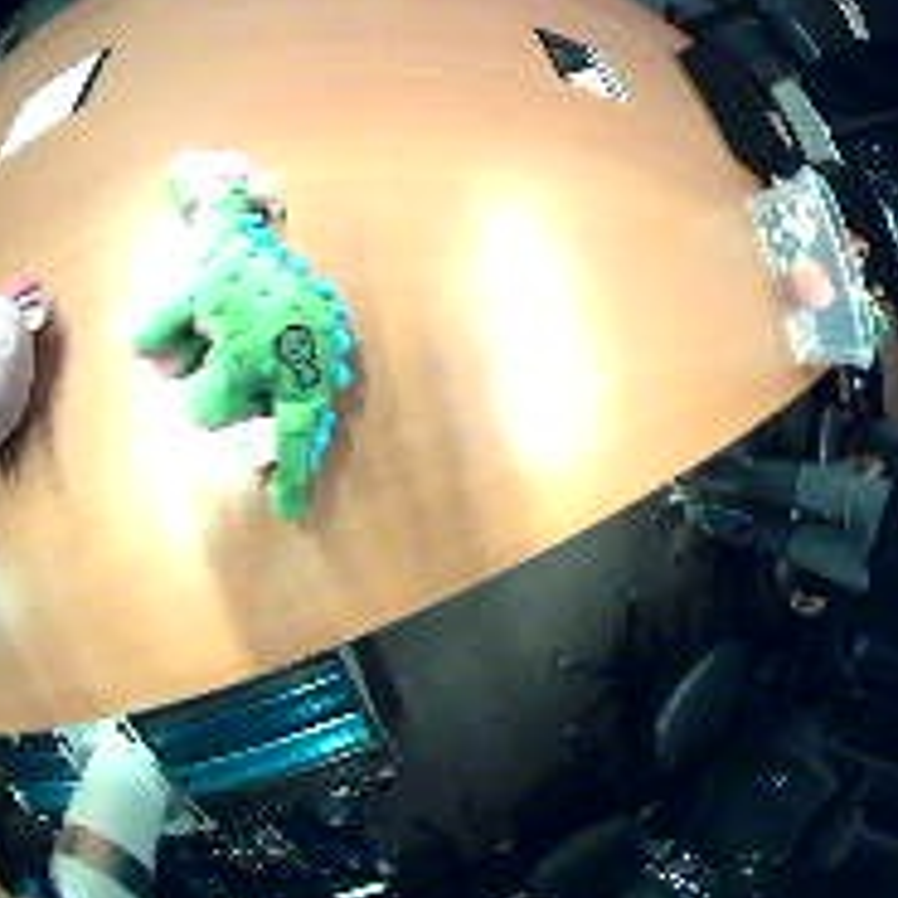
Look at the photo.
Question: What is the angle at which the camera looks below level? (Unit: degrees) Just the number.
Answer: 70

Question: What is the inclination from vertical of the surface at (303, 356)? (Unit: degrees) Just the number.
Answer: 63

